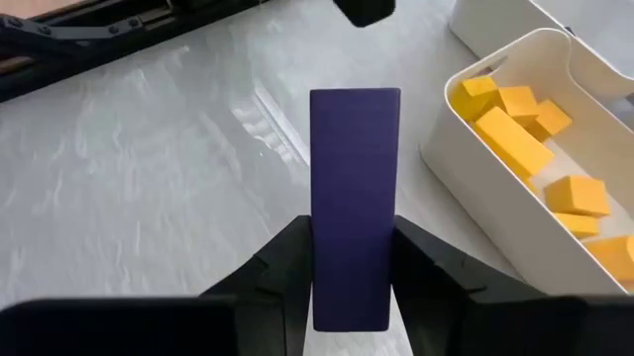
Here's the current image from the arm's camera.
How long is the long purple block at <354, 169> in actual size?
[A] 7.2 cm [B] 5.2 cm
A

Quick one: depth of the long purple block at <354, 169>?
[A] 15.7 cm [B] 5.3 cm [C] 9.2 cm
C

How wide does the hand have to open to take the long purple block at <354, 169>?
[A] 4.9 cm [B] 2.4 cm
B

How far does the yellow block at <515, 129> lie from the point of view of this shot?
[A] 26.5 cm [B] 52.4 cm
A

